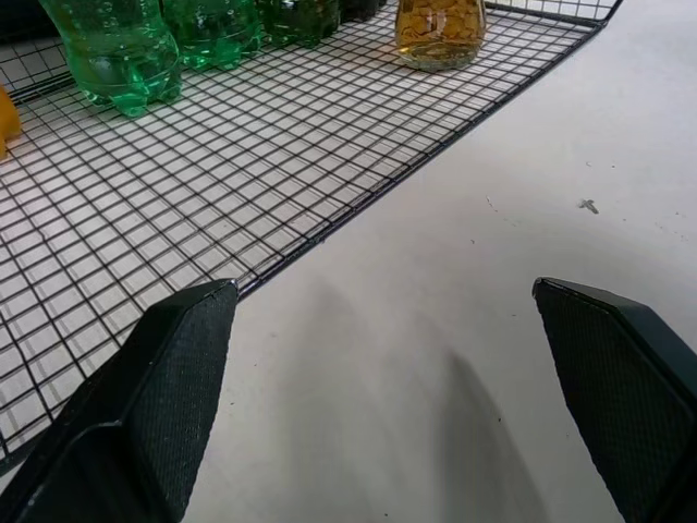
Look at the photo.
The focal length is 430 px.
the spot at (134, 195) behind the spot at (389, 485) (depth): 3.7 in
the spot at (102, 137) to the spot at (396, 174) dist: 6.8 in
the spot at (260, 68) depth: 11.6 in
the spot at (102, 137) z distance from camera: 9.5 in
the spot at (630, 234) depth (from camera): 6.3 in
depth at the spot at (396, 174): 7.7 in
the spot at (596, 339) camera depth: 3.0 in
